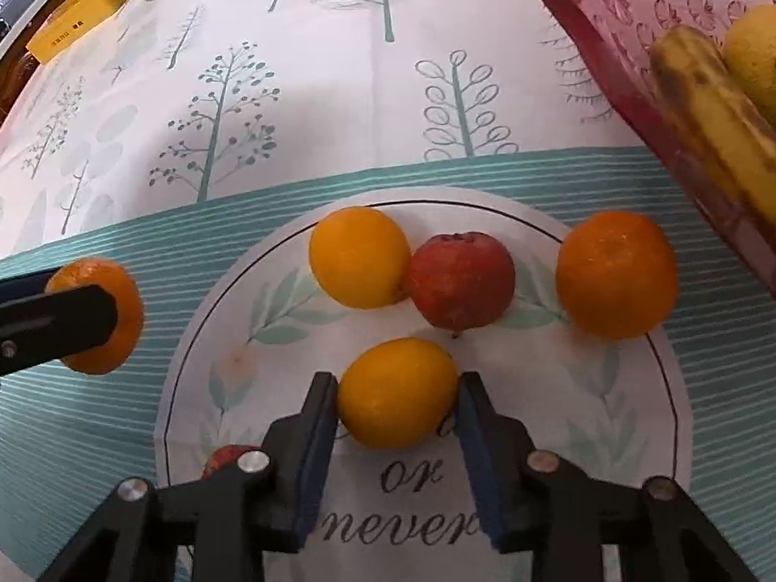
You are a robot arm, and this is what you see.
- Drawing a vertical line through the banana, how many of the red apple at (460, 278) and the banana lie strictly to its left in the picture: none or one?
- One.
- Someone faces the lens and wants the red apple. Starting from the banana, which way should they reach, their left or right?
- Right.
